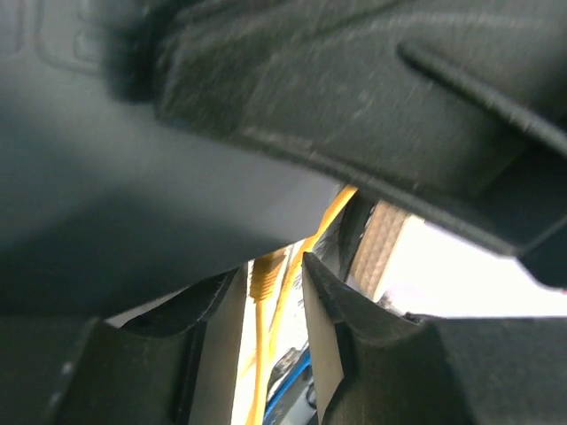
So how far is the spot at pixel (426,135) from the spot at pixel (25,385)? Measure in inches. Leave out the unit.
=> 2.6
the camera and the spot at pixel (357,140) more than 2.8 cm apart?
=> yes
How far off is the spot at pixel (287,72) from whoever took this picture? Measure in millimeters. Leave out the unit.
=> 48
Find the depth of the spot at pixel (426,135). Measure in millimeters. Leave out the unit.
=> 64
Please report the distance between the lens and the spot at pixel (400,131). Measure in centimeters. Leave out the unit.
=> 6.2
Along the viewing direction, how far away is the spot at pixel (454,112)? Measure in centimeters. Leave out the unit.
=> 6.2
